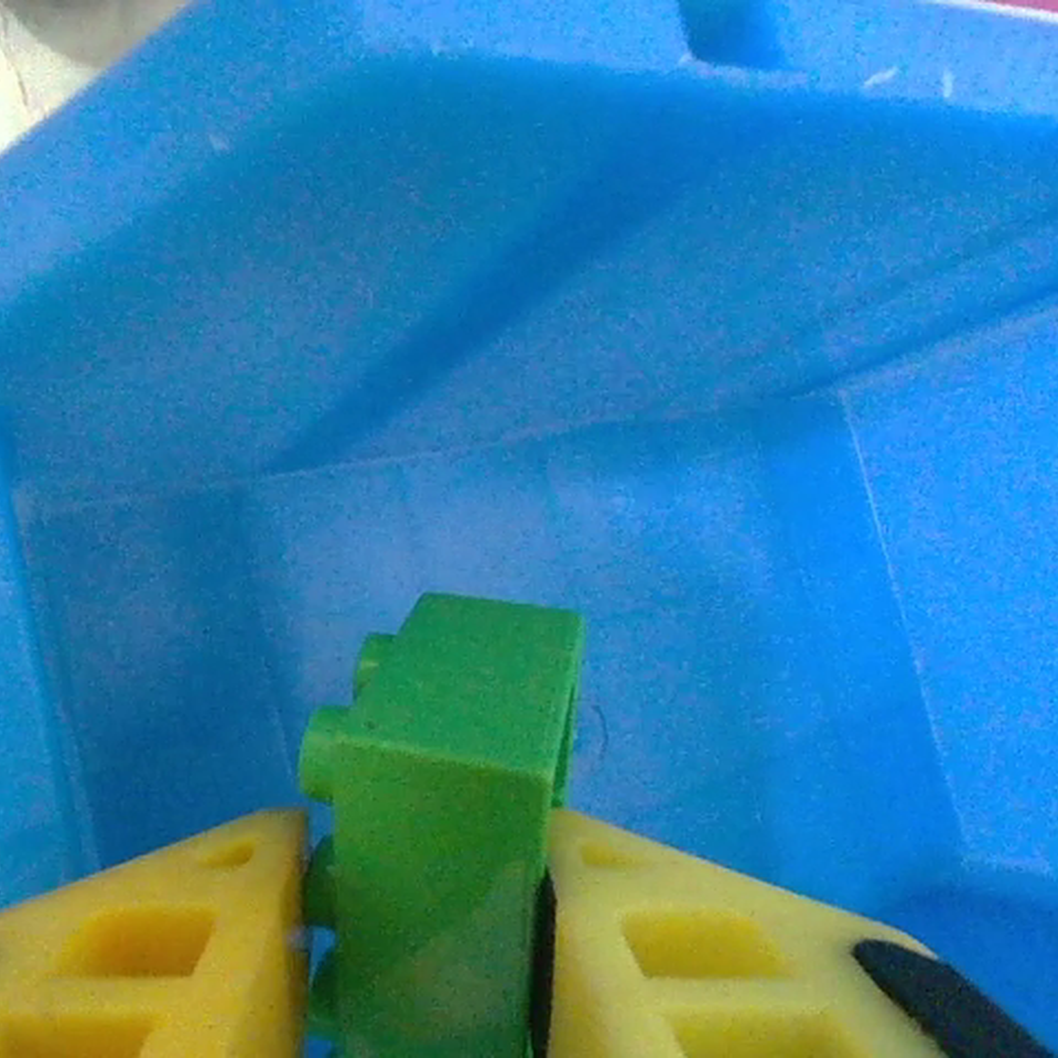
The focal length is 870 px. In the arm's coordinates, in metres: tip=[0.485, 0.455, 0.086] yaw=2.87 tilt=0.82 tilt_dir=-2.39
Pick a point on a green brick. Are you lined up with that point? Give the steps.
Green brick: pixel (448, 816)
Spot straight below the gripper: (417, 858)
Gap right in the picture ~ -0.007 m, after correcting for the viewing angle (in raw pixels, the point is right of the landing spot)
Gap up in the picture ~ 0.006 m
Picture right, in the arm's axes = (cos(yaw), sin(yaw)) = (cos(2.87), sin(2.87)) = (-0.963, 0.268)
Picture up, in the arm's axes = (-sin(yaw), cos(yaw)) = (-0.268, -0.963)
Move = gap right * picture right + gap up * picture up = -0.007 * (-0.963, 0.268) + 0.006 * (-0.268, -0.963) = (0.005, -0.008) m
Target = tip + move = (0.485, 0.455) + (0.005, -0.008) = (0.490, 0.447) m
Distance to move = sqrt(0.005**2 + (-0.008)**2) = 0.009 m
Lined up (within 0.02 m)? 0.009 < 0.02, so yes
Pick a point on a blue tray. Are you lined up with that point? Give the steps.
Blue tray: pixel (261, 287)
Spot straight below the gripper: (417, 858)
Gap right in the picture ~ -0.024 m
Gap up in the picture ~ 0.053 m
Picture right, in the arm's axes = (cos(yaw), sin(yaw)) = (cos(2.87), sin(2.87)) = (-0.963, 0.268)
Picture up, in the arm's axes = (-sin(yaw), cos(yaw)) = (-0.268, -0.963)
Move = gap right * picture right + gap up * picture up = -0.024 * (-0.963, 0.268) + 0.053 * (-0.268, -0.963) = (0.009, -0.057) m
Target = tip + move = (0.485, 0.455) + (0.009, -0.057) = (0.494, 0.398) m
Distance to move = sqrt(0.009**2 + (-0.057)**2) = 0.058 m
Lined up (within 0.02 m)? 0.058 >= 0.02, so no
